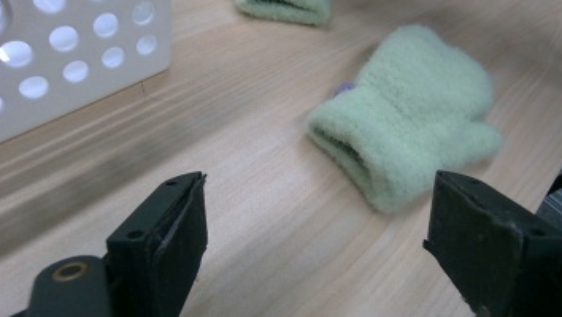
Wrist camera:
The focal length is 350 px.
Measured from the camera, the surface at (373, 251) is 14 centimetres away.
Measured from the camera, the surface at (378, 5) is 25 centimetres away.
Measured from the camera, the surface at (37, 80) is 12 centimetres away.
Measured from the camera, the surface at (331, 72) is 20 centimetres away.
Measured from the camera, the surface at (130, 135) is 15 centimetres away.
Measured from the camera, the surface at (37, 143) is 14 centimetres away.
